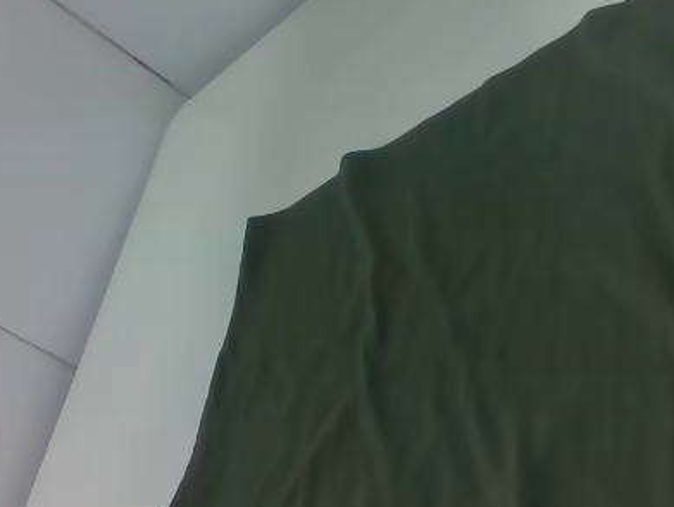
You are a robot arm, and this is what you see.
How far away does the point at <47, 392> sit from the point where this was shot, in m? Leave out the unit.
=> 1.019
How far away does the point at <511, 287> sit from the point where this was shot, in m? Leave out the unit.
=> 0.561
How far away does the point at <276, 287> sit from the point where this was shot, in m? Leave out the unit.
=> 0.781
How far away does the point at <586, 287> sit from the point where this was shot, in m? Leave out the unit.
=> 0.515
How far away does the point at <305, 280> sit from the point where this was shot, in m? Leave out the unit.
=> 0.749
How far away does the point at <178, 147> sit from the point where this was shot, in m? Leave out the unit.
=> 1.167
